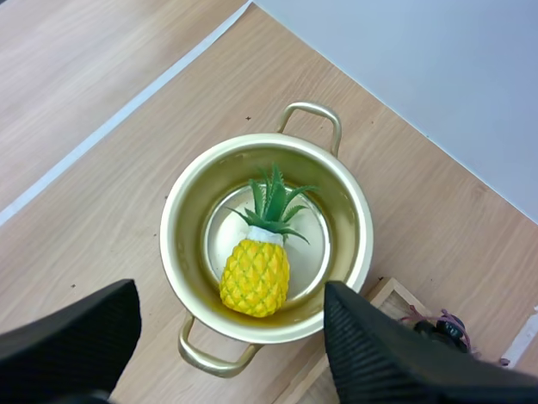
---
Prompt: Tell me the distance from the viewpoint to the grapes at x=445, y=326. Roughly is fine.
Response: 26 cm

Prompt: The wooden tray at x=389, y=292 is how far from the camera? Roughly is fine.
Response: 29 cm

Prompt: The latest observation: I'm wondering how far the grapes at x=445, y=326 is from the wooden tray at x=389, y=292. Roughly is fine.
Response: 5 cm

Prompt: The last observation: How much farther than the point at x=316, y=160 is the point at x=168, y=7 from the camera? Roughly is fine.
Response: 13 cm

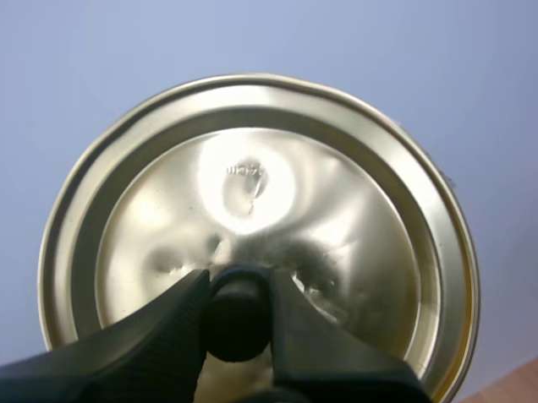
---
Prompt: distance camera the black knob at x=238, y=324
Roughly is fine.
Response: 11 cm

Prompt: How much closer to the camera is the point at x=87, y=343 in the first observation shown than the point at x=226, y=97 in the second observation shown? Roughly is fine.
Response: 6 cm

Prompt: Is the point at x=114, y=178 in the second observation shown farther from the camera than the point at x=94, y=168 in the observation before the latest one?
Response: no

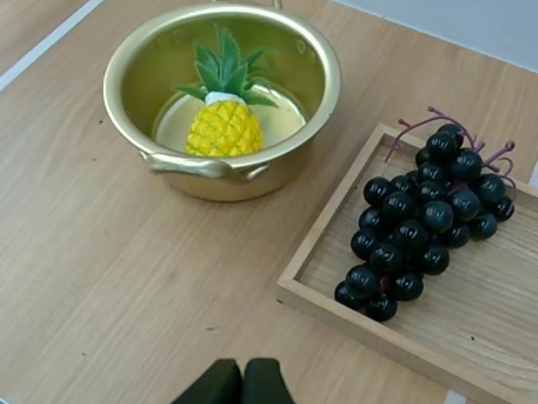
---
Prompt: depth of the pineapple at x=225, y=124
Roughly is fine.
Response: 38 cm

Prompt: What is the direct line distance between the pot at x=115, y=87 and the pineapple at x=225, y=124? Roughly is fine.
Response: 8 cm

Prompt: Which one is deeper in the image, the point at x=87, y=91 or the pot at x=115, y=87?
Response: the point at x=87, y=91

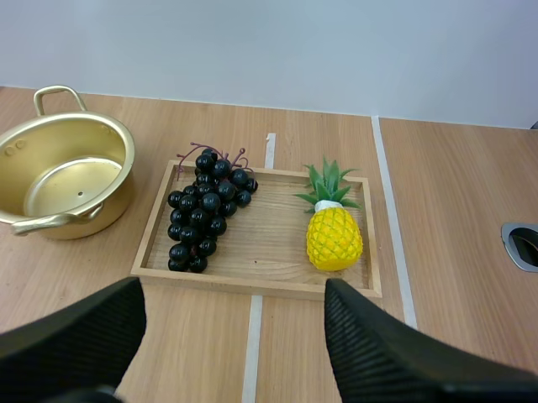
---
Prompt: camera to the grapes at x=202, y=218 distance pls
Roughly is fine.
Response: 34 cm

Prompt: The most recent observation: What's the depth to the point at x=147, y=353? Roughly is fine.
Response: 32 cm

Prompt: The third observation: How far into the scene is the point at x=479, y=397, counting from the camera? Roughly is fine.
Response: 31 cm

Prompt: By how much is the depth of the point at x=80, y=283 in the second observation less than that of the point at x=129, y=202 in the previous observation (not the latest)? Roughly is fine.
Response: 27 cm

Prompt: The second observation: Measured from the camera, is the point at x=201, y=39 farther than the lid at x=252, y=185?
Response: yes

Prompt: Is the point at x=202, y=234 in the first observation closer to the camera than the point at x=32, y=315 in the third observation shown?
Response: yes

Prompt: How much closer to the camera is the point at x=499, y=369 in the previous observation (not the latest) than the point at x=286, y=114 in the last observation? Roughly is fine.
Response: 20 cm

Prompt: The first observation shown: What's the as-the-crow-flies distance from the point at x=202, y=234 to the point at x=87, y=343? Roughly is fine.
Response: 23 cm

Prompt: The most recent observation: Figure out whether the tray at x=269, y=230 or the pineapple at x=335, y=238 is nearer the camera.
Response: the pineapple

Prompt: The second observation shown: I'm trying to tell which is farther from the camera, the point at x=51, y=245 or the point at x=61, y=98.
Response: the point at x=61, y=98

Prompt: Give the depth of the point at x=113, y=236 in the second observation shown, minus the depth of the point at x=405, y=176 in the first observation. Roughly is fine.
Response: -19 cm

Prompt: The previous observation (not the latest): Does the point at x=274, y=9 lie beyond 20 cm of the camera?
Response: yes

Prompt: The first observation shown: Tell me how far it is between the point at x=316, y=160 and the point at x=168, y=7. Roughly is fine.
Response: 29 cm

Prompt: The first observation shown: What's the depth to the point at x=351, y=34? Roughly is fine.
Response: 33 cm

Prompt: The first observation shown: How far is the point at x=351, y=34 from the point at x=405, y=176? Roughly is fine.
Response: 15 cm

